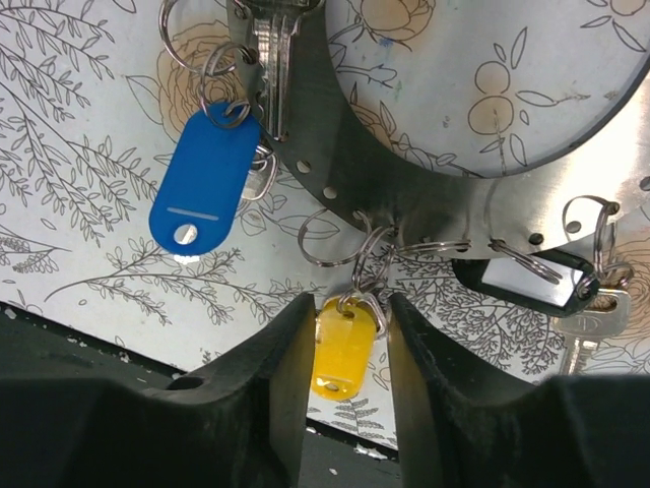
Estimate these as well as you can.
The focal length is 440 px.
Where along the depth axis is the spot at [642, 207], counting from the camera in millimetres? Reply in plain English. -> It's about 127 mm away.
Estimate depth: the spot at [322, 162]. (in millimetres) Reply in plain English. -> Depth: 134 mm.
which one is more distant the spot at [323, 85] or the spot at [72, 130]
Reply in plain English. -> It's the spot at [72, 130].
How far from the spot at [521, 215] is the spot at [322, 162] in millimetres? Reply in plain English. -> 63 mm
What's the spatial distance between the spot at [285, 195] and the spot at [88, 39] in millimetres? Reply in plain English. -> 73 mm
